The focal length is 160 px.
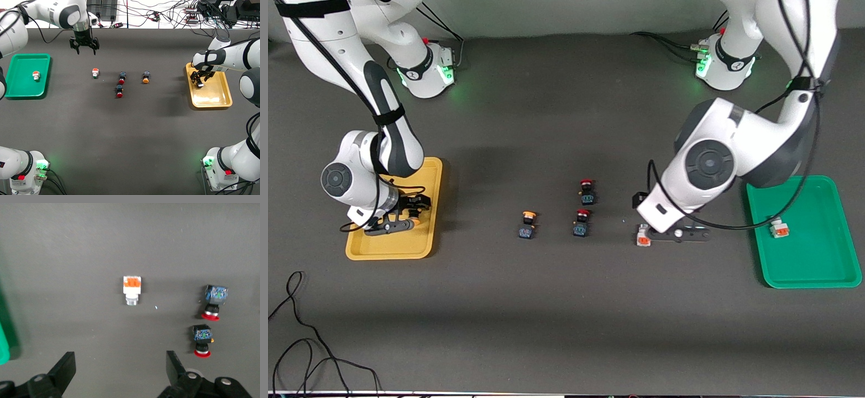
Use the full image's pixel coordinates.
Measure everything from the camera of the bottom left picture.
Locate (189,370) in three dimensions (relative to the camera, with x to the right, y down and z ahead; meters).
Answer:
(0.162, 0.188, 0.432)

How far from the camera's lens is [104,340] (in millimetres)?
408

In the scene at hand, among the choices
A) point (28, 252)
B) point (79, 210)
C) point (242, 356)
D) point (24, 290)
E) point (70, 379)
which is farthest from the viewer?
point (242, 356)

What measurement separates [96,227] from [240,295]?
0.358 m

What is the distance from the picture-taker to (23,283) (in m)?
0.365

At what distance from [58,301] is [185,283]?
0.303 m

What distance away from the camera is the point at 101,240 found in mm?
334

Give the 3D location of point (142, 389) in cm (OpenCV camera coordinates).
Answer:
(3.4, 25.6, 45.7)

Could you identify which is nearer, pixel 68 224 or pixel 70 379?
pixel 70 379

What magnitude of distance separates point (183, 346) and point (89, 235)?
0.351 metres

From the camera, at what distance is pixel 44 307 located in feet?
1.257

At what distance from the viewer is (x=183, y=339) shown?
1.322 feet

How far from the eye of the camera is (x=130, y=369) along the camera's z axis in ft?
1.424

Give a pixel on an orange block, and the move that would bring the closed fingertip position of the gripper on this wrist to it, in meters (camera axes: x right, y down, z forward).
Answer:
[132, 285], offset (0.012, -0.097, 0.171)

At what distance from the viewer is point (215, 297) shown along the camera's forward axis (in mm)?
337

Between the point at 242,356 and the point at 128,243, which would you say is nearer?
the point at 128,243

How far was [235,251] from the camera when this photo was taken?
0.335m

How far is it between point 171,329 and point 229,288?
0.164 m
